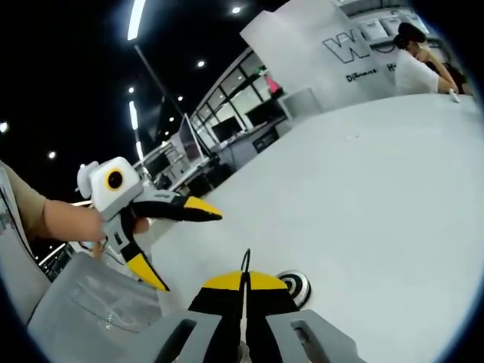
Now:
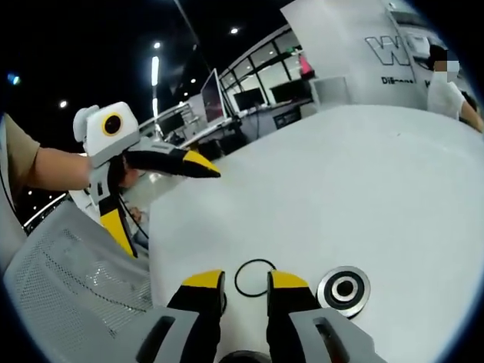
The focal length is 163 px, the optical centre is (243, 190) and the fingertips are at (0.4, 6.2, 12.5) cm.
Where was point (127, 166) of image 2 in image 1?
[136, 215]
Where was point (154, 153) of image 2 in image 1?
[157, 203]
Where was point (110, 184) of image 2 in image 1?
[126, 234]
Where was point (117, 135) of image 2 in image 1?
[121, 189]
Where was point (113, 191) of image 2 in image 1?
[130, 239]
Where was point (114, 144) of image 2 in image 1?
[120, 198]
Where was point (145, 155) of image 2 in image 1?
[150, 205]
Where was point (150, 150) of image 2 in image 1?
[154, 200]
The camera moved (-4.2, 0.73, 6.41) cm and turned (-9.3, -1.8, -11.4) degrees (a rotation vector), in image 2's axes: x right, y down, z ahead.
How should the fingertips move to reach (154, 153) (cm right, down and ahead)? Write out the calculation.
Match in image 1: (157, 203)
Lens distortion: too large to triangulate
Depth by eye ≈ 17.5 cm
Right of the camera ≈ -11.0 cm
Down from the camera ≈ -4.6 cm
Offset = (right, down, depth) - fingertips = (-11.0, -4.6, 17.5) - (0.4, 6.2, 12.5) = (-11.4, -10.8, 5.0) cm
Between the fingers? no
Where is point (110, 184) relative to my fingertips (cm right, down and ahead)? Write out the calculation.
Match in image 1: (126, 234)
Lens distortion: too large to triangulate
Depth by eye ≈ 13.7 cm
Right of the camera ≈ -14.8 cm
Down from the camera ≈ -0.7 cm
Offset = (right, down, depth) - fingertips = (-14.8, -0.7, 13.7) - (0.4, 6.2, 12.5) = (-15.2, -6.9, 1.2) cm
Between the fingers? no
